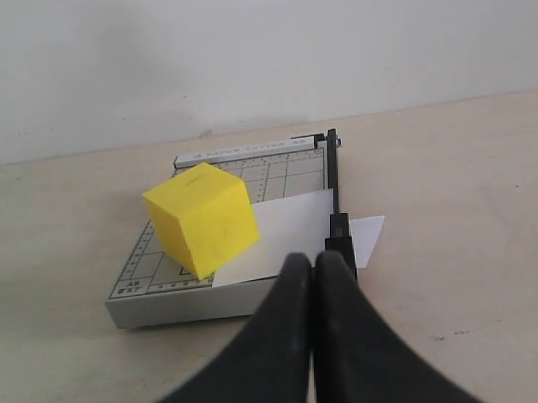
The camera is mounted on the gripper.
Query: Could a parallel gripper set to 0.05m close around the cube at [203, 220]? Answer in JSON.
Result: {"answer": false}
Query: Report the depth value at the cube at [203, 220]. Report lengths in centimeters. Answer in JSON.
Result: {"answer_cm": 37.1}
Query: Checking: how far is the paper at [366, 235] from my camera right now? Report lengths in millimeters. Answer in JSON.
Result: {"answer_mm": 461}
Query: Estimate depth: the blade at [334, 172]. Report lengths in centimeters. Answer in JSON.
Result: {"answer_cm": 48.6}
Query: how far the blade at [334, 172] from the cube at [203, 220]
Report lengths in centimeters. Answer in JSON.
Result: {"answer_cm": 15.9}
